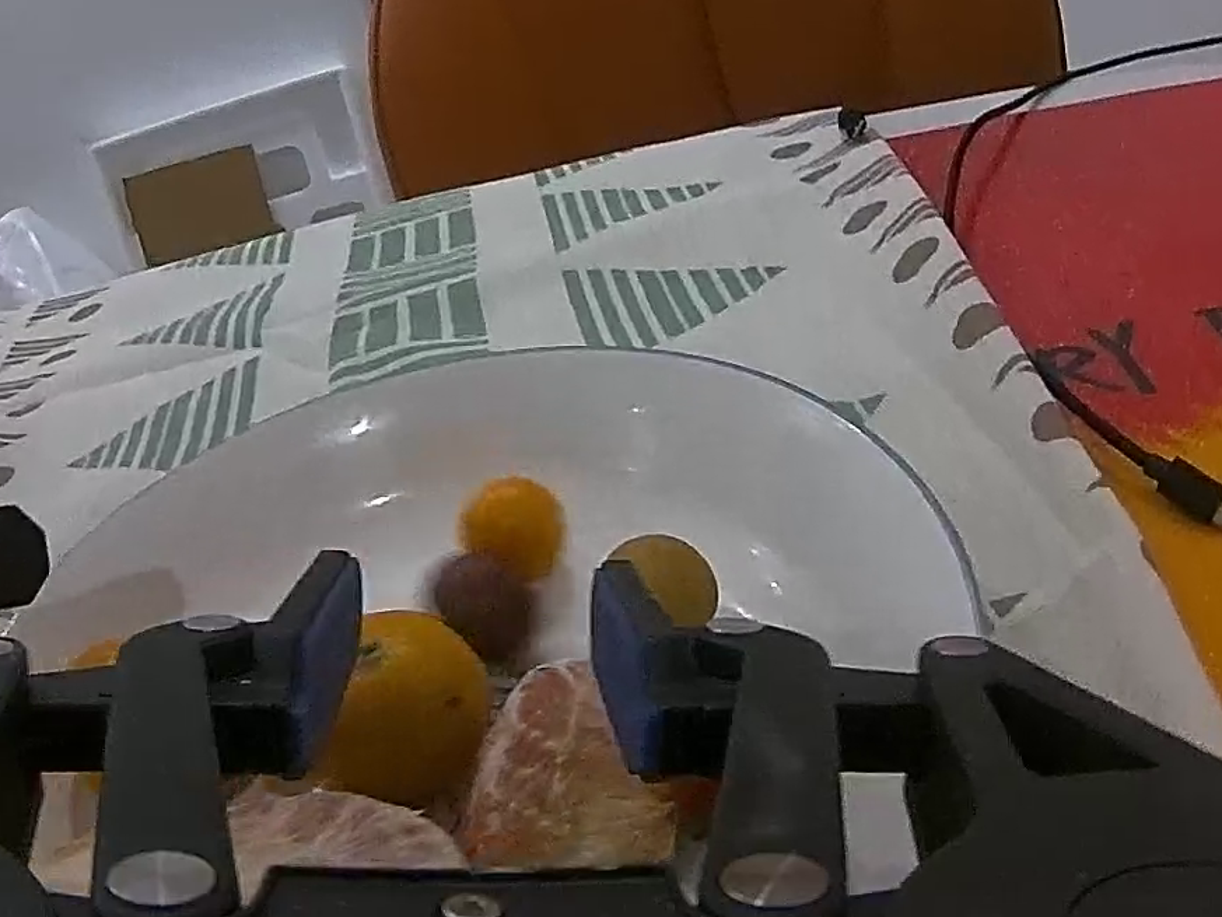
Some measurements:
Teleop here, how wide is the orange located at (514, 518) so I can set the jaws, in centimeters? 2.2
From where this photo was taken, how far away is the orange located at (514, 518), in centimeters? 22.3
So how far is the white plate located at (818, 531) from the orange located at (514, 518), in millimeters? 65
